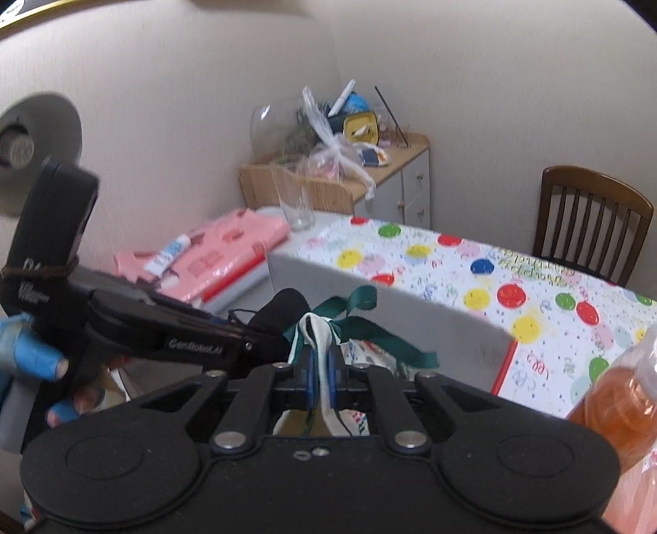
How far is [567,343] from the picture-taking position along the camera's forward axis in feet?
0.943

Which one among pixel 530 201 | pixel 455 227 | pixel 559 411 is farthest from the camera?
pixel 455 227

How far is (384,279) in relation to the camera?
1.490ft

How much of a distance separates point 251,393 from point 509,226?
3.961ft

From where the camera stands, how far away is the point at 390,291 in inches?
10.47

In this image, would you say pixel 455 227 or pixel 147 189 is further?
pixel 455 227

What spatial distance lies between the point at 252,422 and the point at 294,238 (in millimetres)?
550

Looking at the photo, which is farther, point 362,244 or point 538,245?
point 538,245

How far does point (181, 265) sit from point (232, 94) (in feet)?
1.599

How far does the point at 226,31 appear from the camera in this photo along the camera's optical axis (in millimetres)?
598

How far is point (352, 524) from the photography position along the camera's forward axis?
3.6cm

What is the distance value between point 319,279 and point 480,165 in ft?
3.105

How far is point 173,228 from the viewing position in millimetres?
676

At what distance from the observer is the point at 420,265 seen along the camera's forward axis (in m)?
0.464

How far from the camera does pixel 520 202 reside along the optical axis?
92.6 centimetres

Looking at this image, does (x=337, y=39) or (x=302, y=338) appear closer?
(x=302, y=338)

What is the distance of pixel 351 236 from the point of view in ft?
1.875

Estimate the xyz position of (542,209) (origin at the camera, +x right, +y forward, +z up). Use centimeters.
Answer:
(76.9, 84.9, 25.0)

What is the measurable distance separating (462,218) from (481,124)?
0.390 metres

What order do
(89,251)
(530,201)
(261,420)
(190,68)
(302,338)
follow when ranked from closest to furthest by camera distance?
1. (261,420)
2. (302,338)
3. (89,251)
4. (190,68)
5. (530,201)

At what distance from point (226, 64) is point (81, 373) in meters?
0.827

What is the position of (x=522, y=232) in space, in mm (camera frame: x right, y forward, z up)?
(762, 980, 185)

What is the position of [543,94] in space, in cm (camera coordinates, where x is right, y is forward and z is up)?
(71.3, 65.3, 60.2)
